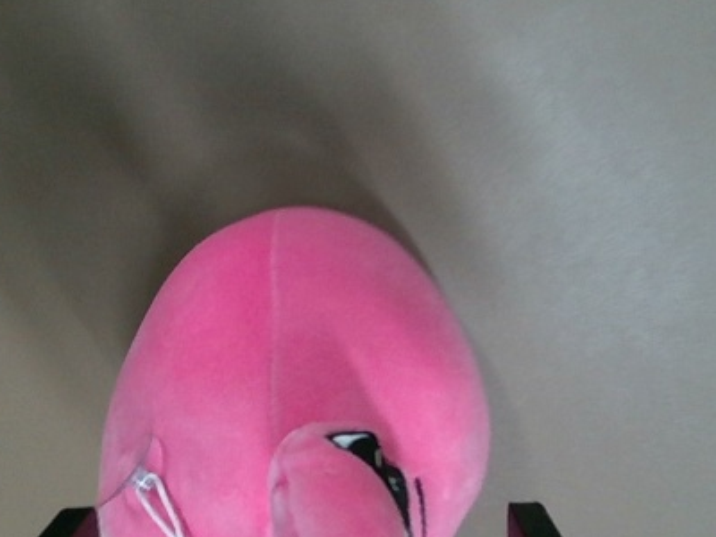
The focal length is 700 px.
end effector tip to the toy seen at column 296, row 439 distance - 0.7 in
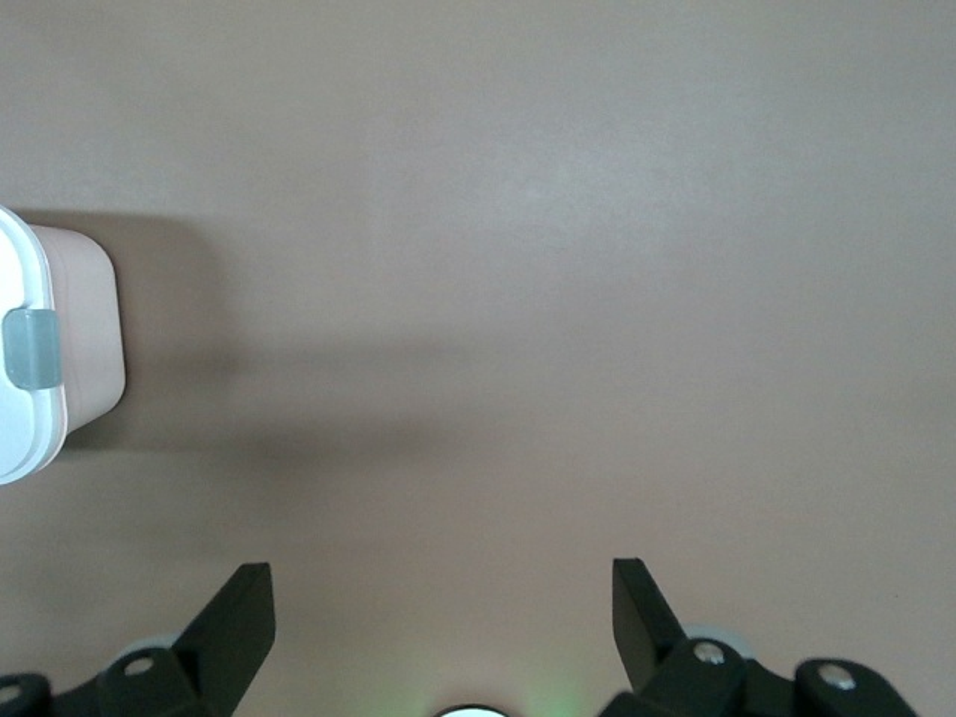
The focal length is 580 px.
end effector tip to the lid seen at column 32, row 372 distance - 15.9 in
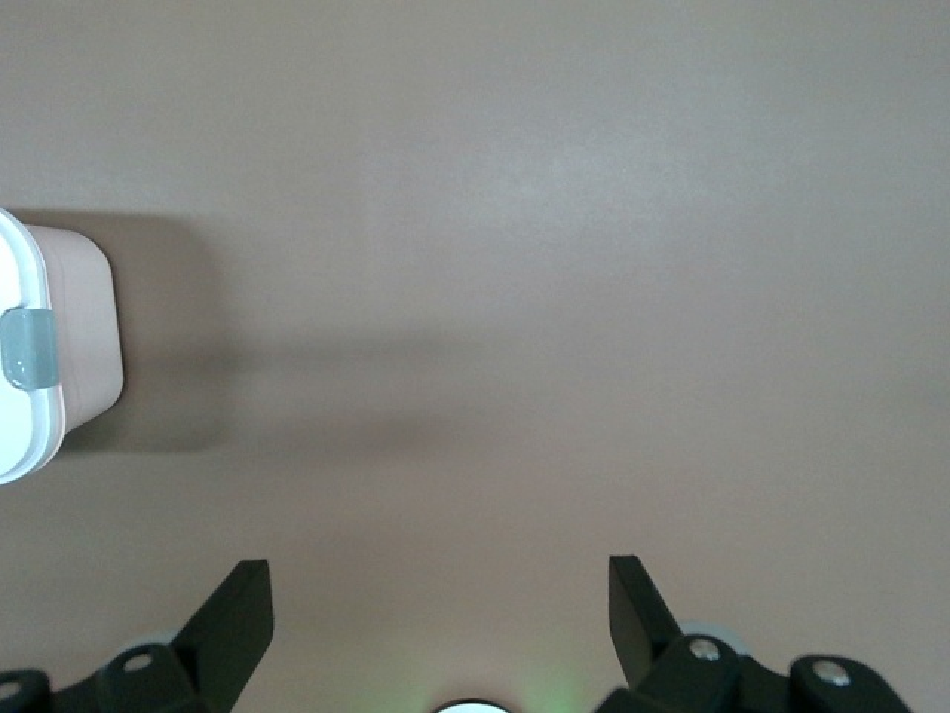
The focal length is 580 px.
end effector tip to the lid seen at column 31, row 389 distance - 16.0 in
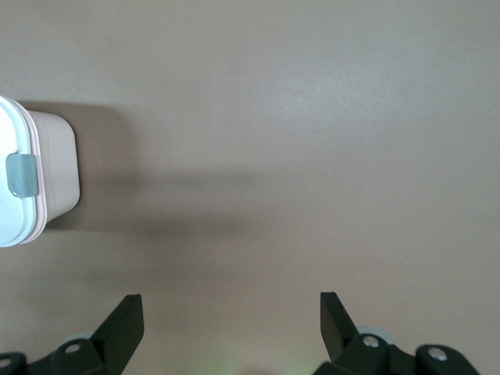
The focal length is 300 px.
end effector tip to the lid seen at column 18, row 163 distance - 15.4 in
